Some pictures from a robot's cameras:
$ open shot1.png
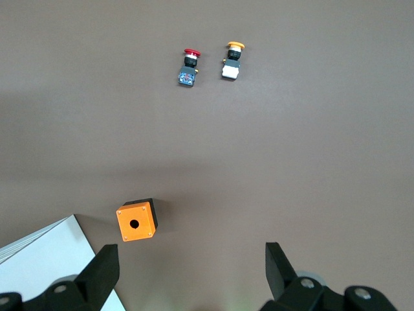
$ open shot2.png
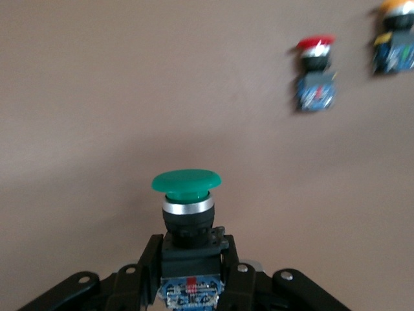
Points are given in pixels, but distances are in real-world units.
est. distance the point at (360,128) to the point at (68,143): 363mm
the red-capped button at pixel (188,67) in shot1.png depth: 564mm
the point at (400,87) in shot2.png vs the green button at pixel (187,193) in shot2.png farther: the point at (400,87) in shot2.png
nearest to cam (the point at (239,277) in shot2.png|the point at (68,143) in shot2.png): the point at (239,277) in shot2.png
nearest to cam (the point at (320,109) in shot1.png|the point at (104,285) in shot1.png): the point at (104,285) in shot1.png
